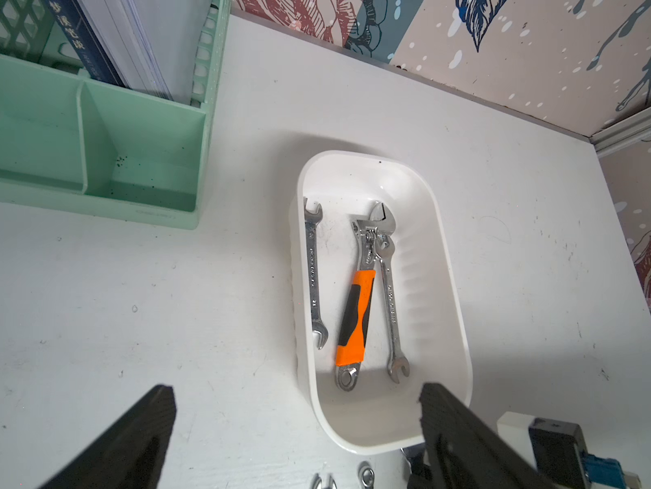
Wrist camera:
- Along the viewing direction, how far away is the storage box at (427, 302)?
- 12.2 inches.
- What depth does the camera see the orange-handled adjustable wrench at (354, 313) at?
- 11.8 inches.
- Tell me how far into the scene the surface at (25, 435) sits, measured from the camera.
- 7.1 inches.
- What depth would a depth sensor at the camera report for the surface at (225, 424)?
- 9.3 inches.
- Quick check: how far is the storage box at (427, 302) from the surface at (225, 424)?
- 9.0 inches.
